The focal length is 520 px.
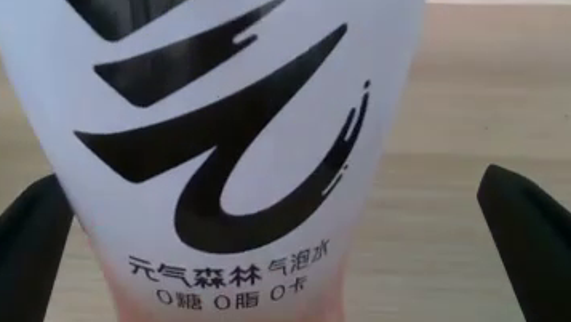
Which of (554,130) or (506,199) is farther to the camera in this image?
(554,130)

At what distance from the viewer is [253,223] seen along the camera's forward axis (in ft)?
0.243

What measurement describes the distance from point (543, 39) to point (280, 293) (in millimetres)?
377

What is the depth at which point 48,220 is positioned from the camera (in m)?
0.099

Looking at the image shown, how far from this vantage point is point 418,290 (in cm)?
21.7

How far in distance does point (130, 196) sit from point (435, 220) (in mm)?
207

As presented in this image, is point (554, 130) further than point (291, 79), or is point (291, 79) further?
point (554, 130)

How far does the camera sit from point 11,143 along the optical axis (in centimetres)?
30.0

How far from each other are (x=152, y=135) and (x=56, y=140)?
0.016 m

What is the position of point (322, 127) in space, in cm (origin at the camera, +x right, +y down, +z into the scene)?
(0.4, -0.4, 6.7)

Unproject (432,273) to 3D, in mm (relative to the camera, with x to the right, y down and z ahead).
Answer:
(63, 48, 226)

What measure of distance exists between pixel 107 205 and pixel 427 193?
8.64 inches

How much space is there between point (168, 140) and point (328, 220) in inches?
1.24

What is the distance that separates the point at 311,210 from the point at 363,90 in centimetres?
2.0

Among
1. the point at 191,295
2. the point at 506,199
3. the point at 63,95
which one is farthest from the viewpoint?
the point at 506,199

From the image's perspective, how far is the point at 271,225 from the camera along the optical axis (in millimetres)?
76

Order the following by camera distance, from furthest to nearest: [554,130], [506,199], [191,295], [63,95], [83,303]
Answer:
[554,130] → [83,303] → [506,199] → [191,295] → [63,95]

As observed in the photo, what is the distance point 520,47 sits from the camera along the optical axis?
1.282 ft

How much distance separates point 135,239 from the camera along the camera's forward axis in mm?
76

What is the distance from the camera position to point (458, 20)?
1.384 feet

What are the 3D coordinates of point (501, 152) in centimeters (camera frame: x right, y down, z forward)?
(11.7, -0.4, 29.4)

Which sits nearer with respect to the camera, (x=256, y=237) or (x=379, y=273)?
(x=256, y=237)

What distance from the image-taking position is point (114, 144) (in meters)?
0.062
